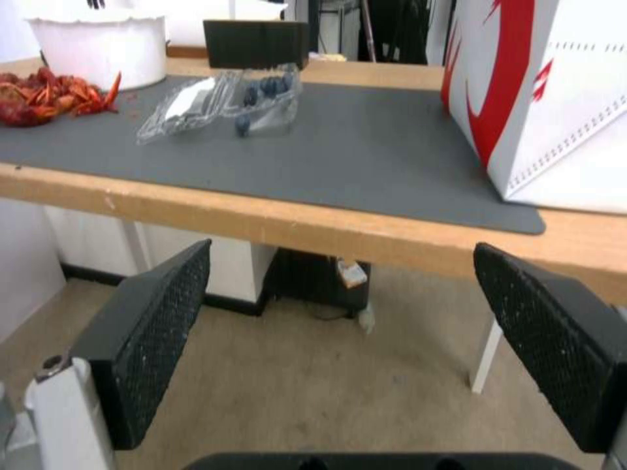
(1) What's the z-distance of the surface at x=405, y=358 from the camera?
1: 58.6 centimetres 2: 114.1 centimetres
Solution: 2: 114.1 centimetres
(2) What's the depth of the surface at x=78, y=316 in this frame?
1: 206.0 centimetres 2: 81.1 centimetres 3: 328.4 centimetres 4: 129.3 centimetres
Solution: 4: 129.3 centimetres
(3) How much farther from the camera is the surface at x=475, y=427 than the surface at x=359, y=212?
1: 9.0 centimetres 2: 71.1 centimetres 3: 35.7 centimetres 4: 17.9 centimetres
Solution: 2: 71.1 centimetres
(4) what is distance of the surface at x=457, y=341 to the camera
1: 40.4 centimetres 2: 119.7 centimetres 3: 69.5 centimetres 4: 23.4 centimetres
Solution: 2: 119.7 centimetres
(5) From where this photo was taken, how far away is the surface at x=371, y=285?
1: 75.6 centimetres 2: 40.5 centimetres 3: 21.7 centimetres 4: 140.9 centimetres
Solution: 4: 140.9 centimetres
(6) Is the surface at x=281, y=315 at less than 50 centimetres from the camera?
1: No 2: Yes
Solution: 1: No
